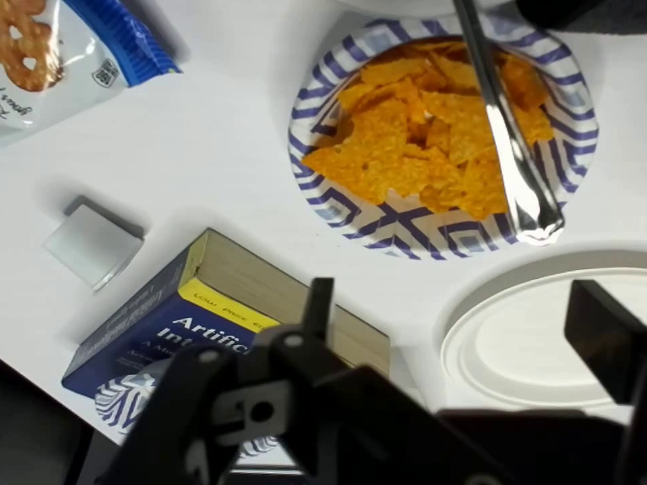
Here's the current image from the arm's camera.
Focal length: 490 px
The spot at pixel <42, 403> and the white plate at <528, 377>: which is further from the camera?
the spot at pixel <42, 403>

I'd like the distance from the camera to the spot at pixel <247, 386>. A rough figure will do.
approx. 11 centimeters

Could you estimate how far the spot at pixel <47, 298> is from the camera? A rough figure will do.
approx. 44 centimeters

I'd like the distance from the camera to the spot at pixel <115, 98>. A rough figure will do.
approx. 28 centimeters

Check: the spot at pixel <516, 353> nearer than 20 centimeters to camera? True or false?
false

